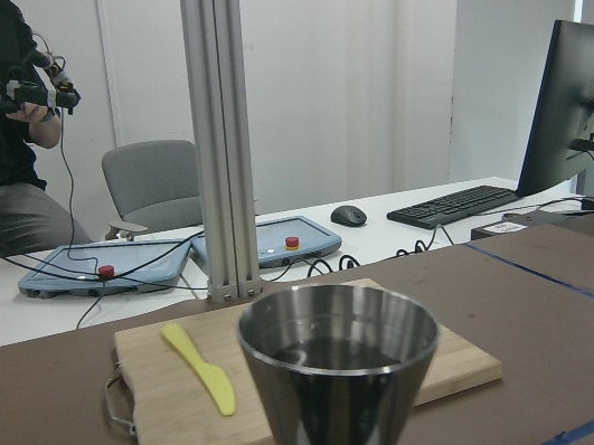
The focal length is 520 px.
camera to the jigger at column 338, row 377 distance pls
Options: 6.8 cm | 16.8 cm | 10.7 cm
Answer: 10.7 cm
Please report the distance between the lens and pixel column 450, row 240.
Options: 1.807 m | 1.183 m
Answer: 1.183 m
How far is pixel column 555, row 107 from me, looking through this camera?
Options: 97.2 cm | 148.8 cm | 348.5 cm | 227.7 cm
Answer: 97.2 cm
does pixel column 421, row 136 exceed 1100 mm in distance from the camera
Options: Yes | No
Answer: Yes
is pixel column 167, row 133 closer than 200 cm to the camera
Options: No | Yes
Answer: No
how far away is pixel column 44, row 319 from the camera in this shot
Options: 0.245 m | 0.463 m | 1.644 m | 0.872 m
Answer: 0.872 m
